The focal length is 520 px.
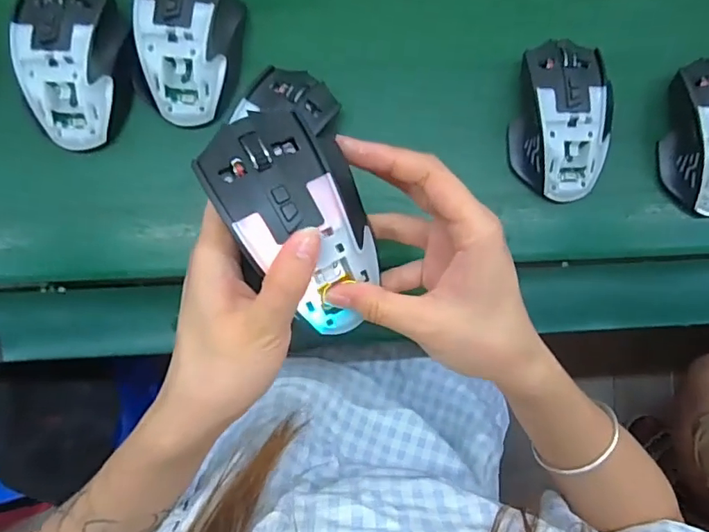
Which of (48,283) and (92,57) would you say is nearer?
(92,57)

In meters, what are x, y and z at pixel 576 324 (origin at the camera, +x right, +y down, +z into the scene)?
(0.177, 0.047, 0.393)

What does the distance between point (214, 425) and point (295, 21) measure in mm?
314

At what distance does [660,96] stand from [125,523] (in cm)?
47.1

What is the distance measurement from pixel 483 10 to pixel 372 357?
32.6cm

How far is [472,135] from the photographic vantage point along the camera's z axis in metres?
0.404

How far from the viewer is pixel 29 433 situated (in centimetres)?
54.9

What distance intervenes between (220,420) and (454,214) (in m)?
0.148

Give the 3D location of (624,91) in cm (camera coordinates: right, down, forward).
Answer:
(21.6, -13.8, 40.1)

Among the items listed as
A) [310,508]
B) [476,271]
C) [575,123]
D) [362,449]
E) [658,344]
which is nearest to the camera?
[476,271]

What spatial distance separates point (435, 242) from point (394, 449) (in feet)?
0.674

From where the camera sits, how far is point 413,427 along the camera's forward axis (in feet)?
1.386

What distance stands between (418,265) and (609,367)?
1.035m

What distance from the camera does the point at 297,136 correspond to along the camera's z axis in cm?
26.4

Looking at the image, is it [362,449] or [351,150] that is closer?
[351,150]

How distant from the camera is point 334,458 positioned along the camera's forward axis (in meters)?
0.361

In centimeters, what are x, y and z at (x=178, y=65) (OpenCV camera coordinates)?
(-12.0, -13.9, 38.5)

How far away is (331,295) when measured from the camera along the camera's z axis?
0.261m

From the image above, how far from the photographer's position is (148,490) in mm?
286

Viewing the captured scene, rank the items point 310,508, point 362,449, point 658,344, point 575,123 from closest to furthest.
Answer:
point 310,508
point 575,123
point 362,449
point 658,344

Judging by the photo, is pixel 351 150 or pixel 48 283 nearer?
pixel 351 150

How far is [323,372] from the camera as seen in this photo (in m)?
0.430

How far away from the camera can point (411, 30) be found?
0.426 metres
